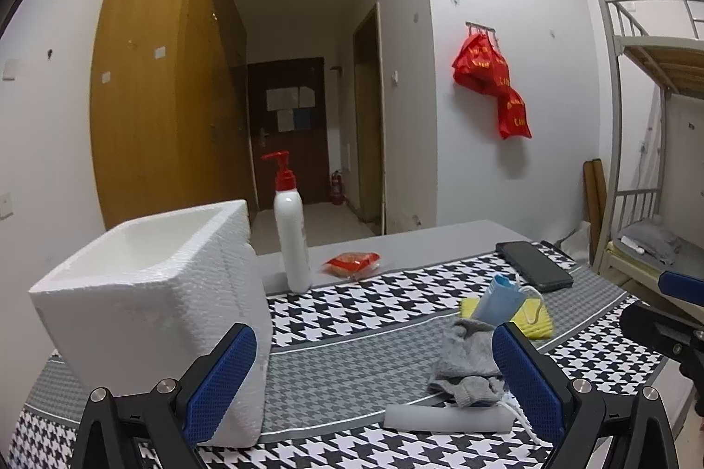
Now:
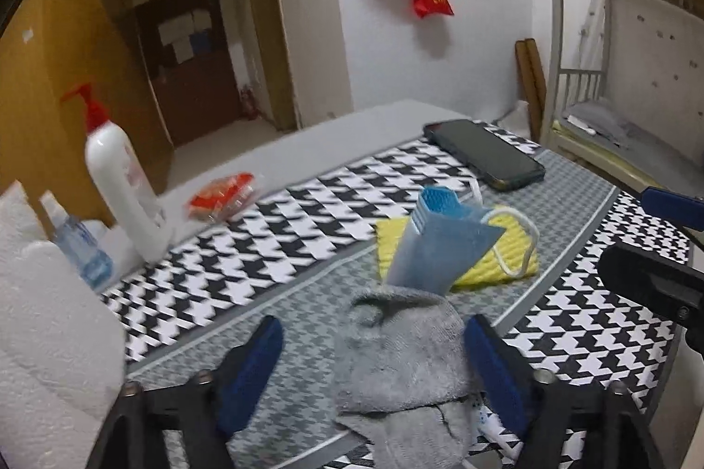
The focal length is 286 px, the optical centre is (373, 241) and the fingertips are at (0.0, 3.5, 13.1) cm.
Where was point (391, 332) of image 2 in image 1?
[468, 342]
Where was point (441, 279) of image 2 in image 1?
[497, 319]
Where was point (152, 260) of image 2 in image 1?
[296, 291]
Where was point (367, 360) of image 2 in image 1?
[456, 351]
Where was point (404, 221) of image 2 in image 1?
[477, 299]
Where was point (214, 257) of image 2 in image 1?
[350, 300]
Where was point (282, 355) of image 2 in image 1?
[399, 356]
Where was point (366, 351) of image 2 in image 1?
[457, 346]
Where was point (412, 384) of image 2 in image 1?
[477, 365]
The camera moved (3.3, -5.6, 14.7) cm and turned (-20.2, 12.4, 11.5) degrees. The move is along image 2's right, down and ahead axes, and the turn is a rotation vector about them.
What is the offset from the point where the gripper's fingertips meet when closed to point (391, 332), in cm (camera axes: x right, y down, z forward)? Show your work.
In image 1: (468, 342)
Lens distortion: too large to triangulate
Estimated depth ≈ 12.9 cm
Right of the camera ≈ 0.8 cm
Down from the camera ≈ 4.3 cm
From the fingertips = (right, down, depth) - fingertips = (0.8, 4.3, 12.9) - (0.0, 3.5, 13.1) = (0.8, 0.8, -0.2) cm
Between the fingers? yes
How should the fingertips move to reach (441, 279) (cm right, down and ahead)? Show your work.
In image 1: (497, 319)
Lens distortion: too large to triangulate
Estimated depth ≈ 12.9 cm
Right of the camera = (x - centre x) * depth / focal length = (441 - 373) * 12.9 / 286 = 3.1 cm
Down from the camera = (y - centre y) * depth / focal length = (279 - 241) * 12.9 / 286 = 1.7 cm
From the fingertips = (right, down, depth) - fingertips = (3.1, 1.7, 12.9) - (0.0, 3.5, 13.1) = (3.1, -1.8, -0.2) cm
Between the fingers? maybe
